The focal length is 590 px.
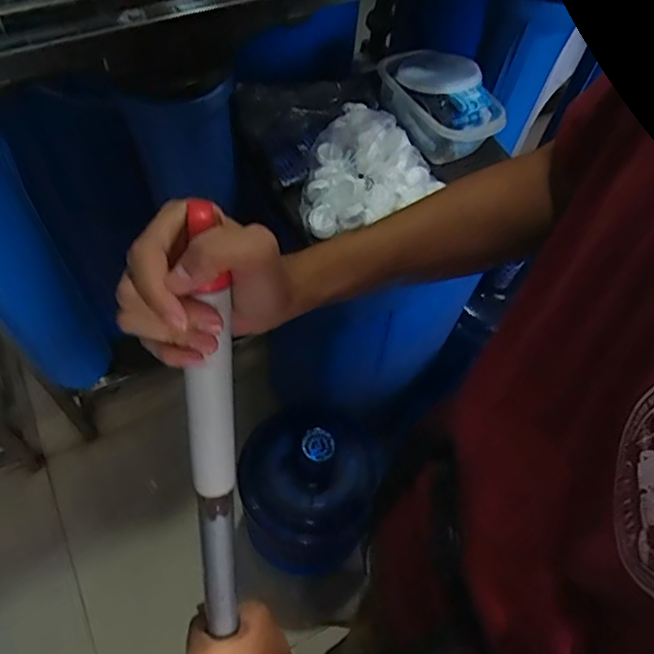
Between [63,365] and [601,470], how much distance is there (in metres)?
0.780

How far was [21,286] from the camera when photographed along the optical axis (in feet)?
2.380

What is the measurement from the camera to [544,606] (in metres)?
0.305

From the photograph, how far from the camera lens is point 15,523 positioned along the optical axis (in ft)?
4.194

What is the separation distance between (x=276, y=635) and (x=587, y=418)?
33.6 cm

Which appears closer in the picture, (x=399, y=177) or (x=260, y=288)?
(x=260, y=288)

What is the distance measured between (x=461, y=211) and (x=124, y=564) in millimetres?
1213

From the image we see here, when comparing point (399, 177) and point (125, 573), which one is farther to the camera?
point (125, 573)

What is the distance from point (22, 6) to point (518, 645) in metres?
0.649

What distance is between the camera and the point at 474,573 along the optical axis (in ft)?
1.224

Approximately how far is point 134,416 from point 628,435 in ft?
4.371

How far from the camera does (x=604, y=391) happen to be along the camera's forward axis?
9.92 inches

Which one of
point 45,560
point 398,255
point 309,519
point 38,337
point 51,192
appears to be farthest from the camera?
point 45,560

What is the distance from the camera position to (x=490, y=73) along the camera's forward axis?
2.679 feet

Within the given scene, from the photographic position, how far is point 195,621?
0.490 meters

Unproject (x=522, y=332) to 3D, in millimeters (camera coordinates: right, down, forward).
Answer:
(122, 3, 370)

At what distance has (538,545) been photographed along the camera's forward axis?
30.2 cm

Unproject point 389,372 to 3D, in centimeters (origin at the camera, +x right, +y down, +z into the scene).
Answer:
(10.4, 7.6, 98.9)

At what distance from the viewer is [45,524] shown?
50.97 inches

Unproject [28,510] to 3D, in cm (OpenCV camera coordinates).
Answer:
(-65.5, 40.2, 129.6)

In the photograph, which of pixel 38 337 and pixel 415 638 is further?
pixel 38 337

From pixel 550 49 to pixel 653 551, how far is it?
0.749 meters

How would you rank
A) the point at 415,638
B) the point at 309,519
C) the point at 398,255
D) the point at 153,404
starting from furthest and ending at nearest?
the point at 153,404 > the point at 309,519 > the point at 415,638 > the point at 398,255
